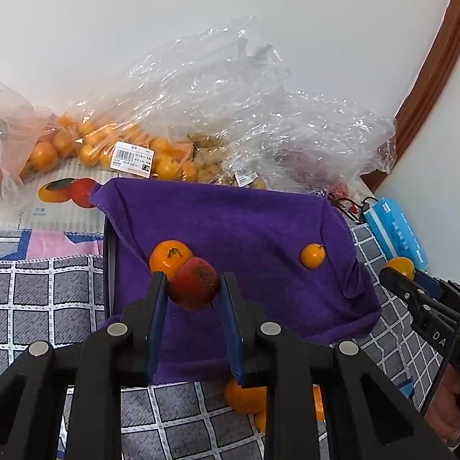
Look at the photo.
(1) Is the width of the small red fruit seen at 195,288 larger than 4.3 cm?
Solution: No
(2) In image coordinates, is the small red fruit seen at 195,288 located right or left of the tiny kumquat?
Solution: Left
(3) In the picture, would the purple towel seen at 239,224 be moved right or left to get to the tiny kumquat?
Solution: Right
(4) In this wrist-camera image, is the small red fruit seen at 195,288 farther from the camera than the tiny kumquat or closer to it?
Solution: Closer
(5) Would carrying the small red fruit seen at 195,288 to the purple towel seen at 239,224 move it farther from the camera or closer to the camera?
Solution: Farther
